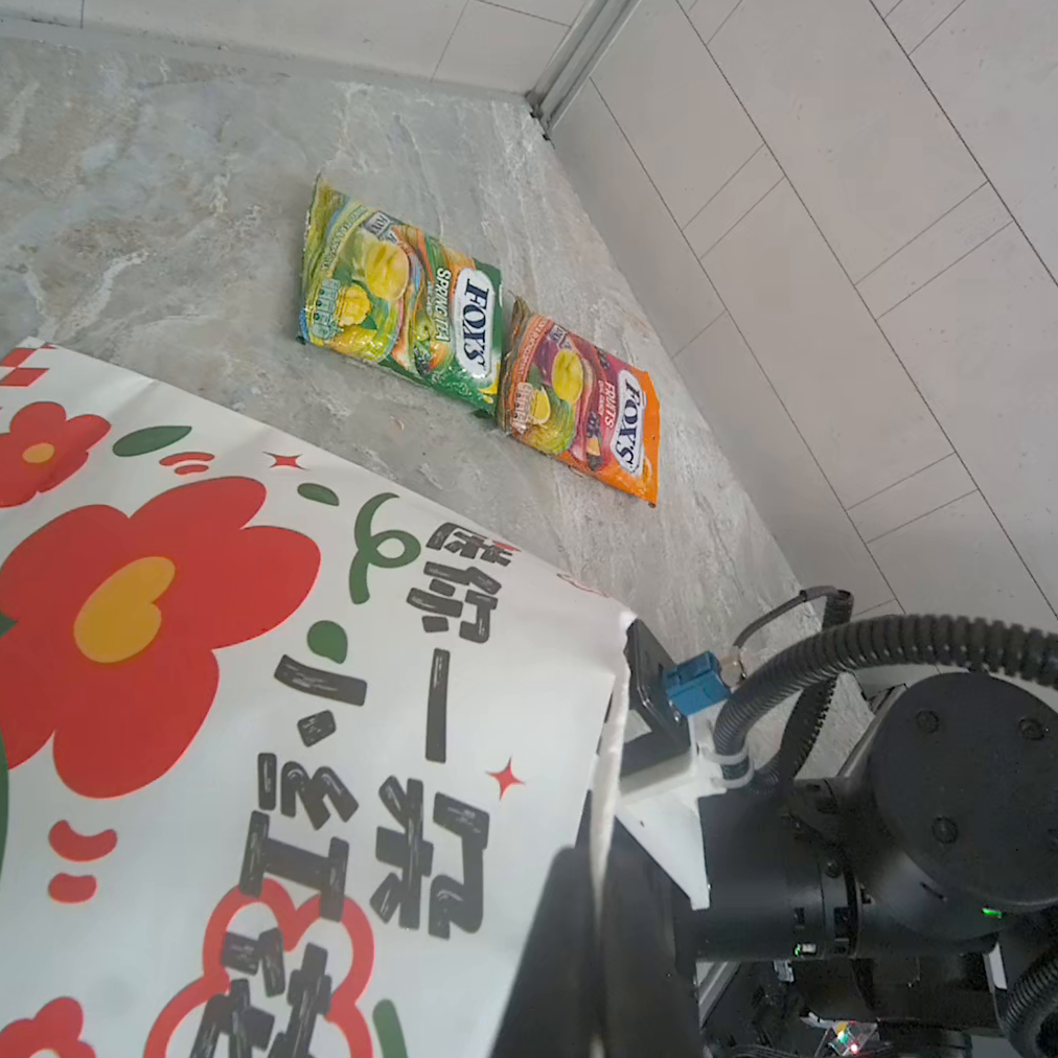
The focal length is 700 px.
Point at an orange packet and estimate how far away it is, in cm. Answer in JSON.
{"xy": [576, 401], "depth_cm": 60.5}
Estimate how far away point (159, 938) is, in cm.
15.9
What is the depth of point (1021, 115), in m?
0.56
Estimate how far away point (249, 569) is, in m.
0.20
